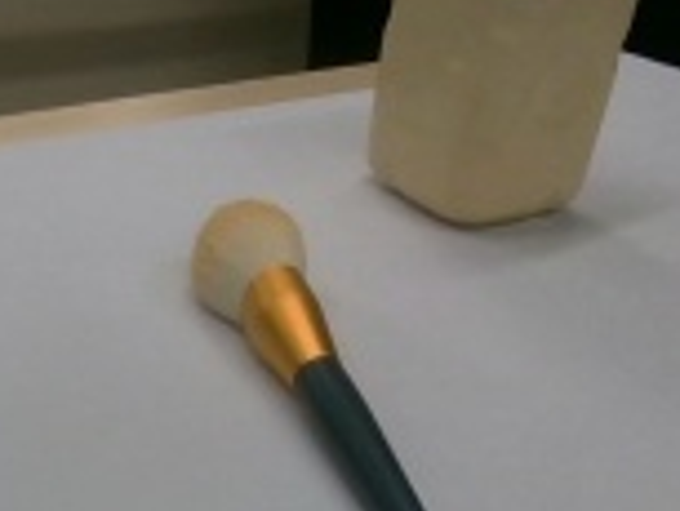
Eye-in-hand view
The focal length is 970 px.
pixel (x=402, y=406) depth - 32 cm
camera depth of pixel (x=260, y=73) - 198 cm
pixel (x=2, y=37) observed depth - 158 cm
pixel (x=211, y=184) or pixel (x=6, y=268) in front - Pixel (x=6, y=268)
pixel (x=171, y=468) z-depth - 27 cm
